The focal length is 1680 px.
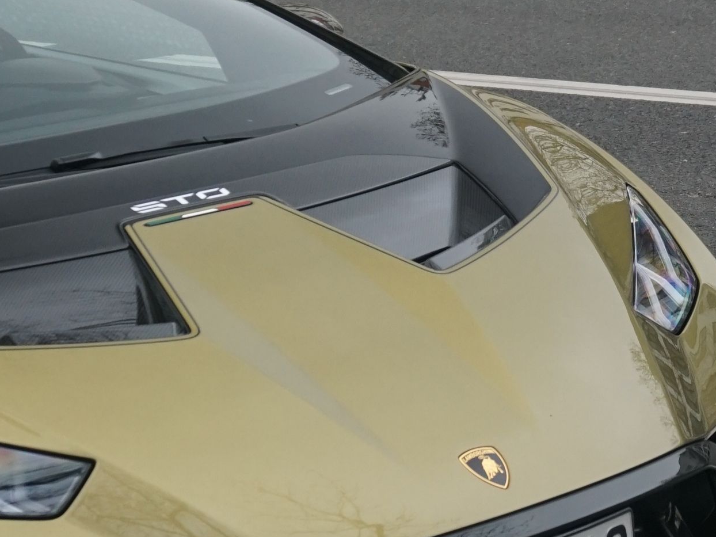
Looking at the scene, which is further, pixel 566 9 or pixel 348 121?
pixel 566 9

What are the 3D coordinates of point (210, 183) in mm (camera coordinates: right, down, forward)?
(-251, -145, 2902)

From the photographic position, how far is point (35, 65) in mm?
3439

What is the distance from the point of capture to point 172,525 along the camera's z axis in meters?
2.22

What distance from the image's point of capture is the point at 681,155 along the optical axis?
6.29 metres

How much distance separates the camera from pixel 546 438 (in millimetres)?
2457

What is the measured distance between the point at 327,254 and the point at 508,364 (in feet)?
1.22

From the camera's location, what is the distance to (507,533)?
2.31 metres

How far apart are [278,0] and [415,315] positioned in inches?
333

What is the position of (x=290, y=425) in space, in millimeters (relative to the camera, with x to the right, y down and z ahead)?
(-96, 223, 2393)

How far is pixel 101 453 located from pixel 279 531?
265 mm

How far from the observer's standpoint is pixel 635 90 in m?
7.41

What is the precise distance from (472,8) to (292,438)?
7.79m

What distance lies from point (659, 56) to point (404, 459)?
6.17 meters

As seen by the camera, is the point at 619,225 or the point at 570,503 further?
the point at 619,225

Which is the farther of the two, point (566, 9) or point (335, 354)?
point (566, 9)

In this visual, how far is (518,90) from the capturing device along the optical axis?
7.57 metres

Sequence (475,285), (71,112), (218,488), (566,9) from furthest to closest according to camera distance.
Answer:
1. (566,9)
2. (71,112)
3. (475,285)
4. (218,488)

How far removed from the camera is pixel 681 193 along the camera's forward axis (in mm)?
5789

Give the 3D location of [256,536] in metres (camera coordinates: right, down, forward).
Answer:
(-0.13, 0.36, 2.22)

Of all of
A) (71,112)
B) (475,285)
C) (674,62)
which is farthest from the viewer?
(674,62)

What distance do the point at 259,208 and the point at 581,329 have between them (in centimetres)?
58

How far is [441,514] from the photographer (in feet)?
7.56
